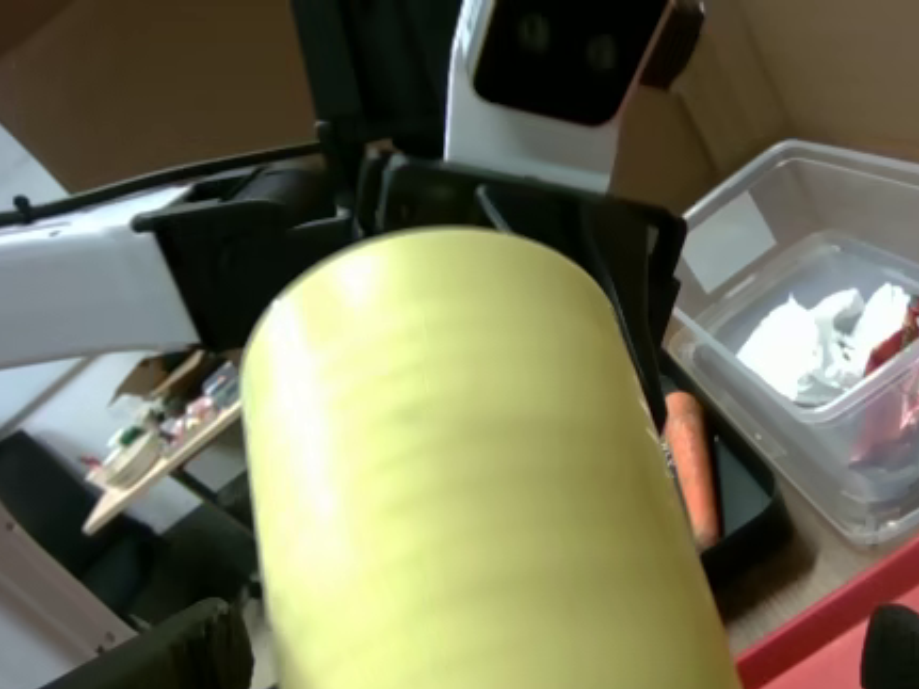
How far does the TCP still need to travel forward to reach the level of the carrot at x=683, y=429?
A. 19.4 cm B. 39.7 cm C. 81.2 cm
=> B.
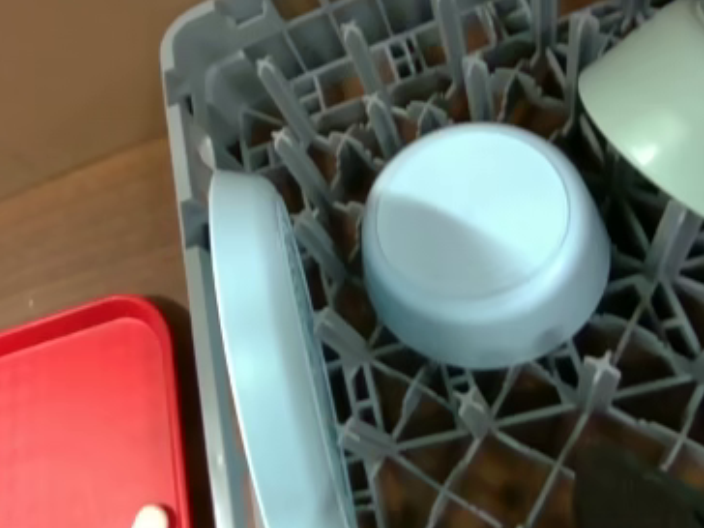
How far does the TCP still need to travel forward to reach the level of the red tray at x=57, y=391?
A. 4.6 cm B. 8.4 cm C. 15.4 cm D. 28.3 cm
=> D.
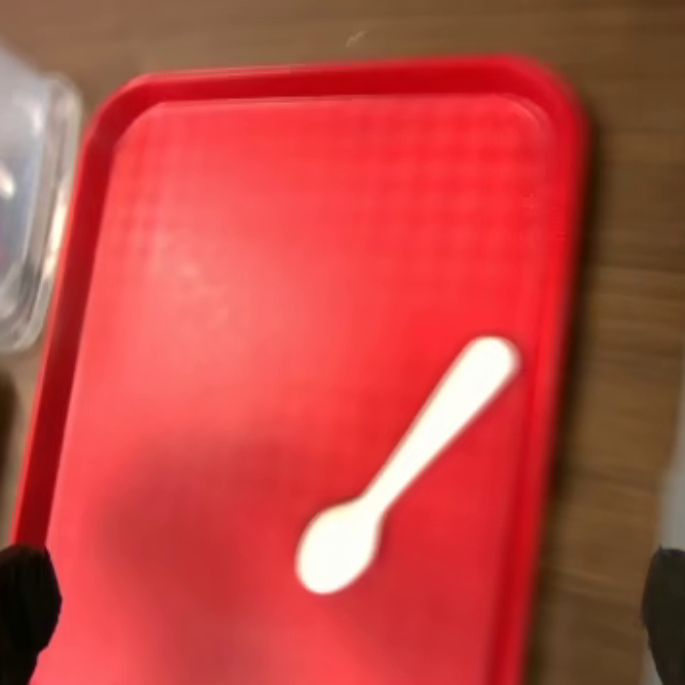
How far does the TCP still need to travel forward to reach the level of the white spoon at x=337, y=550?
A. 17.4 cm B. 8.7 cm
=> A.
